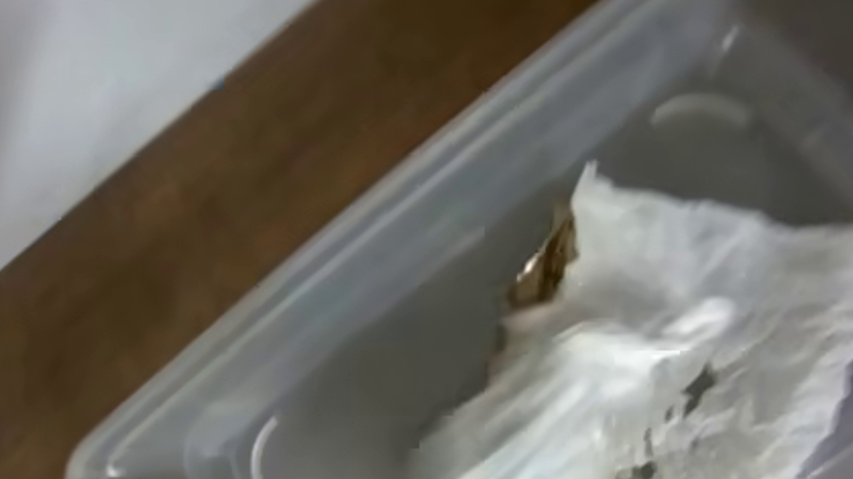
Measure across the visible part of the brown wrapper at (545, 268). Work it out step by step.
Physical size ~ 4.1 cm
Edge pixels: (522, 308), (573, 223)
Apparent size = sqrt((573 - 522)**2 + (308 - 223)**2) = 99 px
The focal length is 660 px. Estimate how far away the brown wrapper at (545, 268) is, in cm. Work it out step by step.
Distance from the camera = focal length * physical size / apparent size = 660 * 4.1 / 99 = 27.3 cm
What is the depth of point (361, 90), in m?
0.331
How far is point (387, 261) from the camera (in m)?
0.318
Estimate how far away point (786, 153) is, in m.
0.285
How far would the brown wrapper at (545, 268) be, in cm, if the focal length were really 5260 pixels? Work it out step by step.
Distance from the camera = focal length * physical size / apparent size = 5260 * 4.1 / 99 = 217.8 cm
